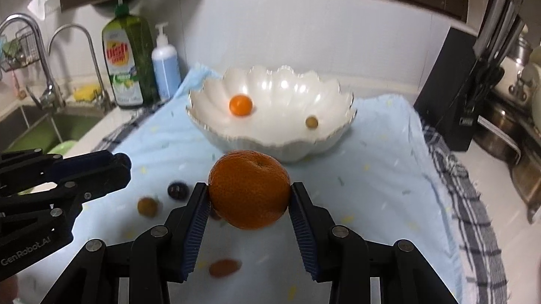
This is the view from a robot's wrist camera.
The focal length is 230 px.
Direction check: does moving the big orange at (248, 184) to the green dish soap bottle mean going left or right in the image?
Left
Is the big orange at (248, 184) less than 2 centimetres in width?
Nope
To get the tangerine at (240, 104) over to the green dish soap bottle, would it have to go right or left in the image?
Left
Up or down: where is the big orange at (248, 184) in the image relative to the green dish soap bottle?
Down
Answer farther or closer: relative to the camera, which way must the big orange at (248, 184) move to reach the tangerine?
Farther
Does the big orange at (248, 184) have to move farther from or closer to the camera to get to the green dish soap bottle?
Farther
